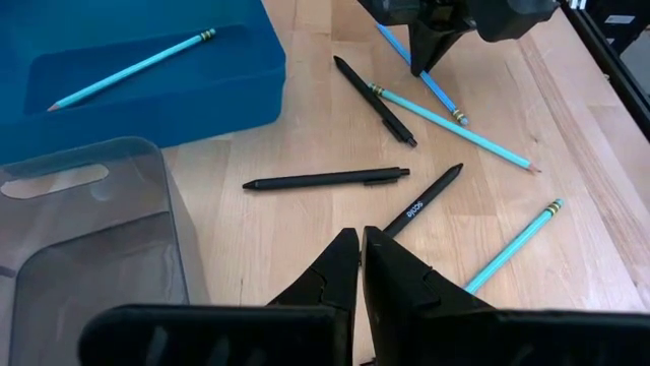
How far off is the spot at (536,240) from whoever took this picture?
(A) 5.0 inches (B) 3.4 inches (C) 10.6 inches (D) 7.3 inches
(C)
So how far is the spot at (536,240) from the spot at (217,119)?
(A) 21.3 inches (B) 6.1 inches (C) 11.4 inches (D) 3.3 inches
(C)
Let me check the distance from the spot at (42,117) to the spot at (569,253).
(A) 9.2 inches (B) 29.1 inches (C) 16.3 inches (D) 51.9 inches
(C)
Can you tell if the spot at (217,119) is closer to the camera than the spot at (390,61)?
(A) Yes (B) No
(A)
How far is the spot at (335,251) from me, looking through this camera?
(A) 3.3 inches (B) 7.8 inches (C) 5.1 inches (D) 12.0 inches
(A)
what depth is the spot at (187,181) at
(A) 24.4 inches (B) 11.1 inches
(B)
